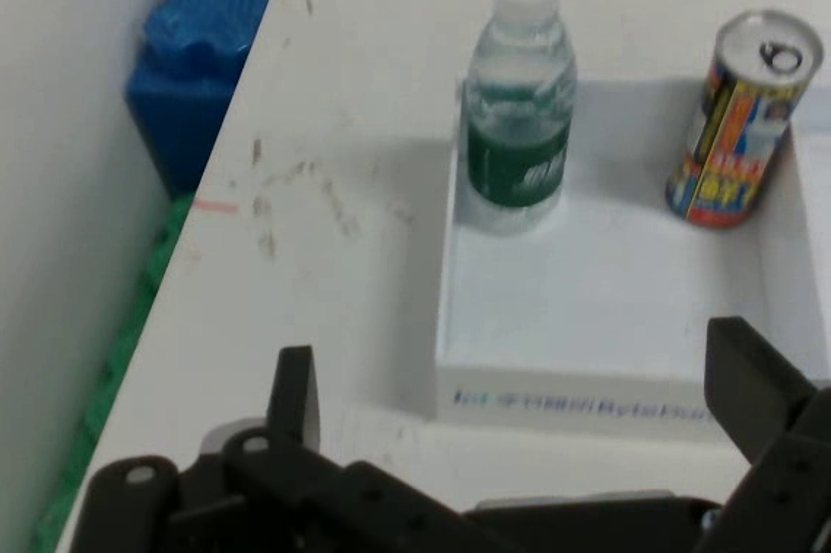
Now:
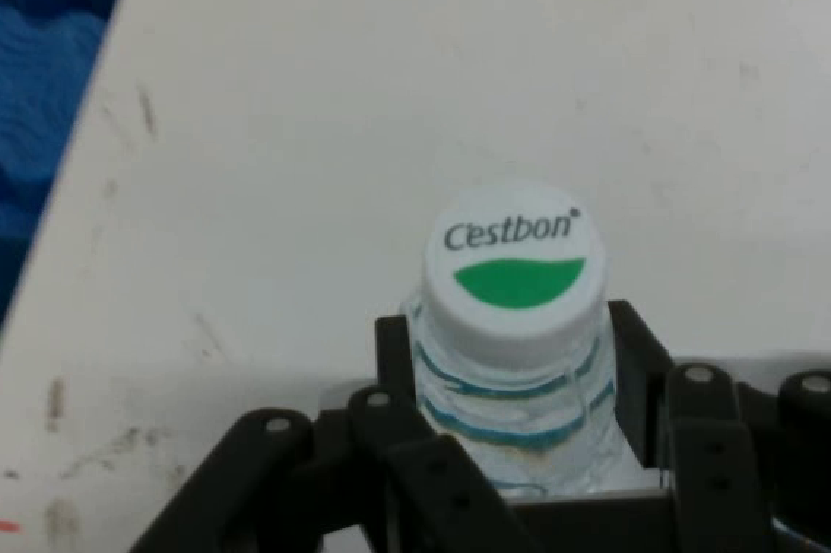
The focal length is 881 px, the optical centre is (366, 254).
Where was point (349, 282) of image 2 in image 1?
[432, 93]
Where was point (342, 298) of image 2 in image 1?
[427, 101]
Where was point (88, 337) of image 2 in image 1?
[274, 119]
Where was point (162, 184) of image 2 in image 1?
[318, 41]
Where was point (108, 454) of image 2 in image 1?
[287, 175]
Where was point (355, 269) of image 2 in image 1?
[435, 86]
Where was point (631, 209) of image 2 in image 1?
[612, 56]
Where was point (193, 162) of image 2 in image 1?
[336, 29]
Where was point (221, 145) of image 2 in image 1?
[354, 20]
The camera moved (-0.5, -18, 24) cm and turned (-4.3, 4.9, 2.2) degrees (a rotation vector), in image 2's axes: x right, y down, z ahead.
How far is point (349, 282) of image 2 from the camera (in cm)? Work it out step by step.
Same point in image 1: (432, 93)
Lens distortion: small
Corrected for the turn = (432, 93) rotated by (4.3, -4.9, -2.2) degrees = (349, 23)
Parallax in y = 23 − 282 = -259 px
Pixels from centre = 23 − 254 = -231 px
Depth = (focal length × move down − pixels from centre × move ahead) ÷ parallax = (881 × (-18) − (-231) × 24) ÷ (-259) = (-15858 − (-5544)) ÷ (-259) = -10314 ÷ (-259) = 39.8 cm
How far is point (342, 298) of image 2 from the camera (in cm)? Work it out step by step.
Same point in image 1: (427, 101)
Lens distortion: small
Corrected for the turn = (427, 101) rotated by (4.3, -4.9, -2.2) degrees = (345, 31)
Parallax in y = 31 − 298 = -267 px
Pixels from centre = 31 − 254 = -223 px
Depth = (focal length × move down − pixels from centre × move ahead) ÷ parallax = (881 × (-18) − (-223) × 24) ÷ (-267) = (-15858 − (-5352)) ÷ (-267) = -10506 ÷ (-267) = 39.3 cm
